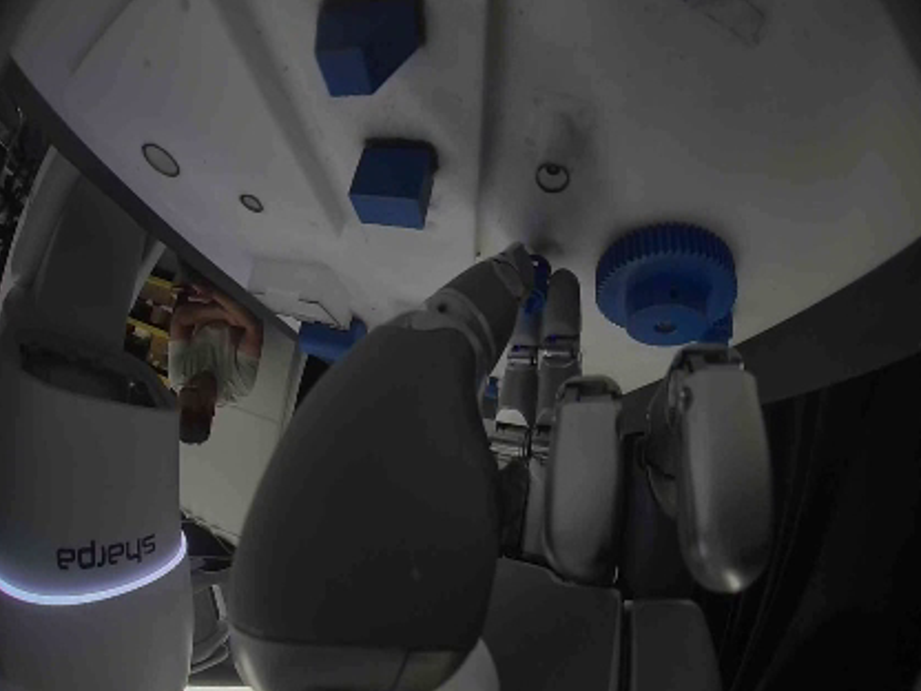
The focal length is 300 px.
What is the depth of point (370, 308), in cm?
22.8
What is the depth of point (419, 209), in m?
0.081
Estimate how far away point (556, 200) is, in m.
0.101
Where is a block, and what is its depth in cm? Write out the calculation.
Location: (392, 180)
Edge pixels: (387, 223), (397, 142)
Span in the image = sqrt((397 - 387)**2 + (223 - 142)**2) = 82 px
True span ~ 2.1 cm
Depth = focal length * true span / span in the image = 300 * 2.1 / 82 = 7.7 cm
